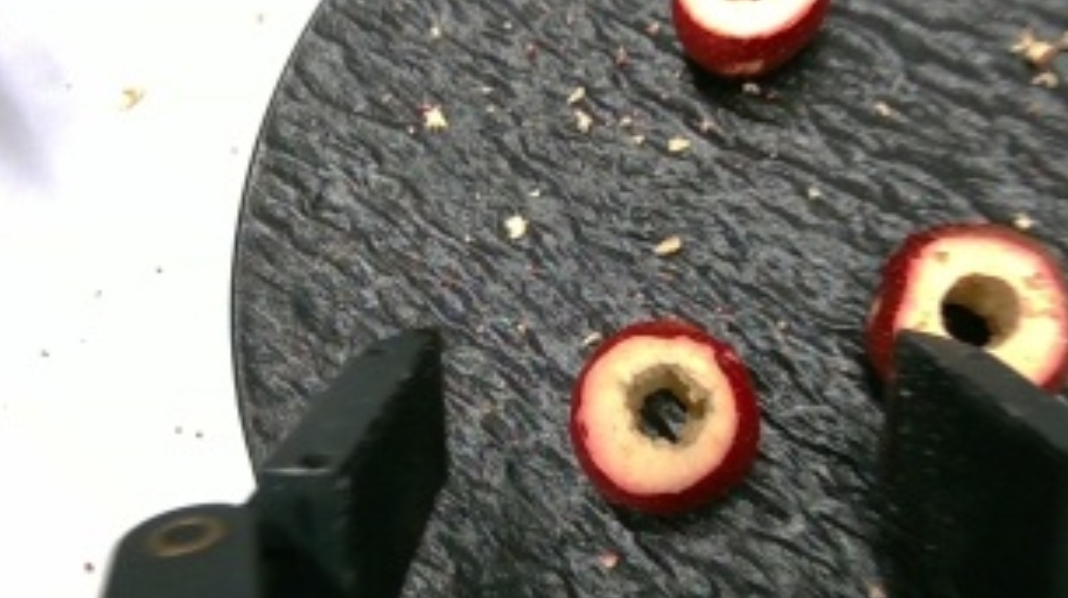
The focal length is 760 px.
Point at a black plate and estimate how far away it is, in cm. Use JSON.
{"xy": [498, 5], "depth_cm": 15.8}
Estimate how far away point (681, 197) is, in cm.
14.5
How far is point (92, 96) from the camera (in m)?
0.195
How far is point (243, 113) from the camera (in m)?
0.184
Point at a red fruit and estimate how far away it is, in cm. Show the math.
Location: (663, 466)
Endpoints: (665, 319), (665, 512)
Size in pixels = 512 - 319 = 193 px
True size ≈ 3.0 cm
Distance = focal length * true size / size in pixels = 760 * 3.0 / 193 = 11.8 cm
